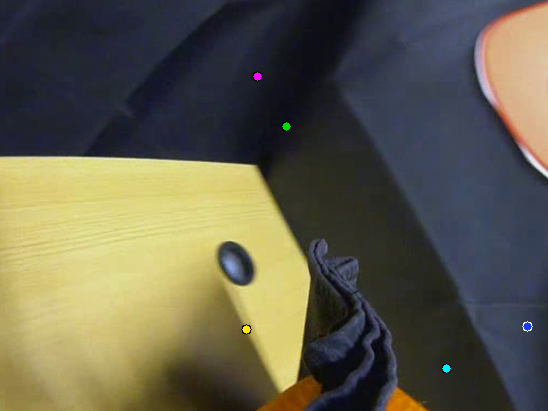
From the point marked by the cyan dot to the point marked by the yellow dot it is 26.4 cm.
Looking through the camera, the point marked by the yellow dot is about 32.8 cm away.
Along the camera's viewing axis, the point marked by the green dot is 47.0 cm out.
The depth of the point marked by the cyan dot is 35.7 cm.
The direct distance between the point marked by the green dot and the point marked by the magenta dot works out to 10.2 cm.
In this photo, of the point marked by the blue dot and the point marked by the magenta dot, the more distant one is the point marked by the magenta dot.
